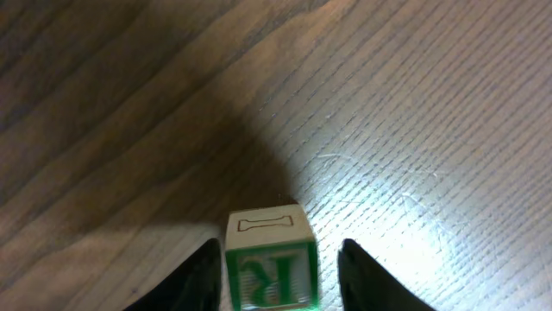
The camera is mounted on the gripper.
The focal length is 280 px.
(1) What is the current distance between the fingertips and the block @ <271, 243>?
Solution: 0.014 meters
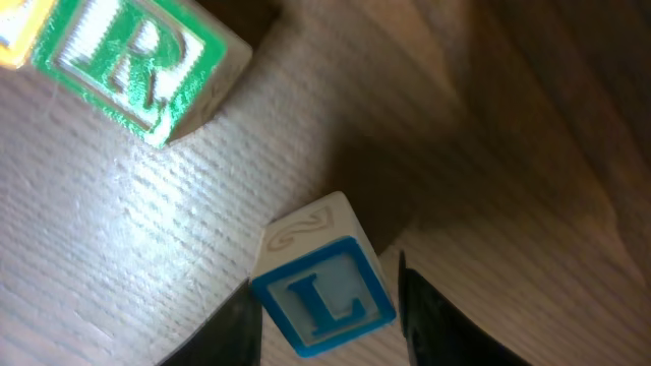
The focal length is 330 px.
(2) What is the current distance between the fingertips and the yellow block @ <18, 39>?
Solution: 0.091 meters
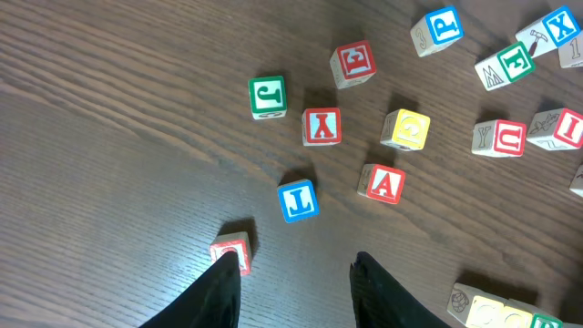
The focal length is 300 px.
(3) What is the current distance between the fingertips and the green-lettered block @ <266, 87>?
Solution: 0.186 meters
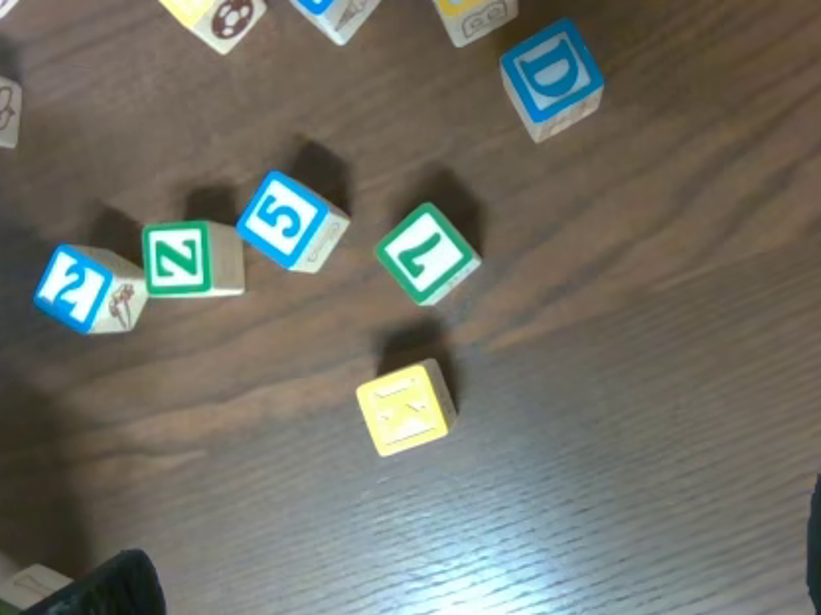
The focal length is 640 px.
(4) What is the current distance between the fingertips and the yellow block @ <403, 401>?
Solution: 0.166 meters
